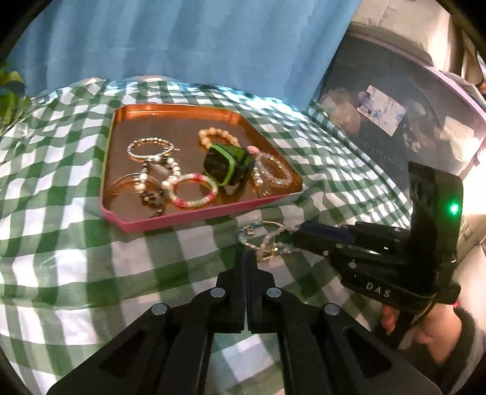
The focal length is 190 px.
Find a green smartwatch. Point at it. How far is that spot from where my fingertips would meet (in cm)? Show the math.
Where the fingertips would meet: pixel (243, 254), depth ≈ 13.1 cm
Green smartwatch: pixel (228, 163), depth ≈ 19.3 cm
Forward = object depth - fingertip depth = 19.3 - 13.1 = 6.2 cm
Right of the fingertips ≈ -1.5 cm
Down from the fingertips ≈ -7.8 cm
Straight-line distance = √(forward² + right² + down²) = √(6.2² + (-1.5)² + (-7.8)²) = 10.1 cm
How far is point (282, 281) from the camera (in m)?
0.162
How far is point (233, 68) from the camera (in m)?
0.418
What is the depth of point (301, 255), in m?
0.189
